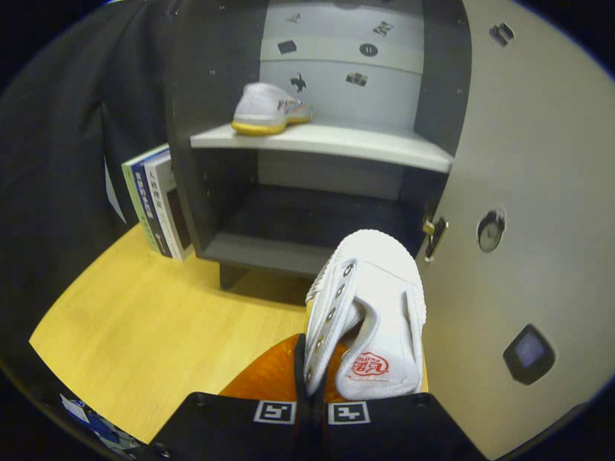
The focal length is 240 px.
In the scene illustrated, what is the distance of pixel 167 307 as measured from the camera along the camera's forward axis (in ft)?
1.249

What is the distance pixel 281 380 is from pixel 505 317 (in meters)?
0.154

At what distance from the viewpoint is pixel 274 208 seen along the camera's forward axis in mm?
468

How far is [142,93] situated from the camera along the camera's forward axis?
0.514 metres

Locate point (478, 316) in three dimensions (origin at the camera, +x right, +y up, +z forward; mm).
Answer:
(138, -78, 150)

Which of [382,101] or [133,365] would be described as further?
[382,101]

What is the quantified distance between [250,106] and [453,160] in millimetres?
228

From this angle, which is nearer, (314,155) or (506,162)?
(506,162)

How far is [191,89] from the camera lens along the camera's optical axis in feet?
0.752

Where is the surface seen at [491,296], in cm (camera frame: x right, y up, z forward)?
(14.0, -5.6, 14.1)

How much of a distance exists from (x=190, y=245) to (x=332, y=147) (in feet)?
1.371

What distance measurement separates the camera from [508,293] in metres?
0.122

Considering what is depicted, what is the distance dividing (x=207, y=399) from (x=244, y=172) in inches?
18.11

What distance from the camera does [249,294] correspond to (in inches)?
17.01

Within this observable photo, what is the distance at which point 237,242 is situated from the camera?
37.6 centimetres

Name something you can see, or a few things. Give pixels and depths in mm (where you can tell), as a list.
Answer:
- light wooden tabletop (153, 335): 325 mm
- shoe cabinet (325, 145): 239 mm
- white canvas shoe (373, 306)

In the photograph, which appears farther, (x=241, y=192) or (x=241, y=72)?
(x=241, y=192)

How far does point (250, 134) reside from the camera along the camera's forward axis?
244 mm
